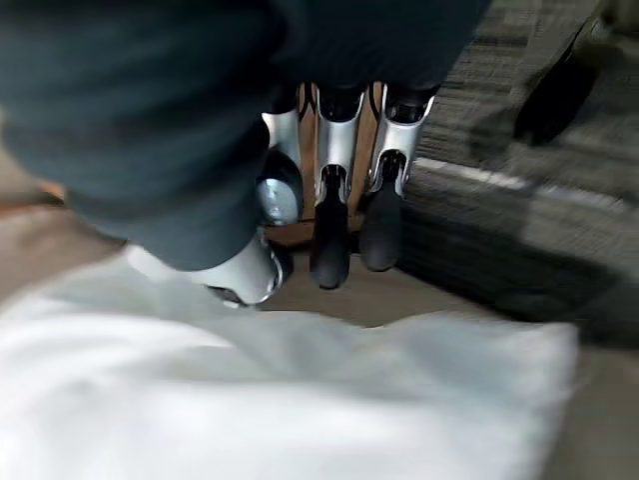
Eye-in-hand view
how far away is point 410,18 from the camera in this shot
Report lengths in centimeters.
6.0 centimeters
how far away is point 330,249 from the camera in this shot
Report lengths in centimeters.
11.5 centimeters
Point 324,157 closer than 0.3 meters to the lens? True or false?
true
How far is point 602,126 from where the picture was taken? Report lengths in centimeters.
50.9 centimeters
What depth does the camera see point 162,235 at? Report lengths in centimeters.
6.2 centimeters
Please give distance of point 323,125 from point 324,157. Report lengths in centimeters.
1.5 centimeters
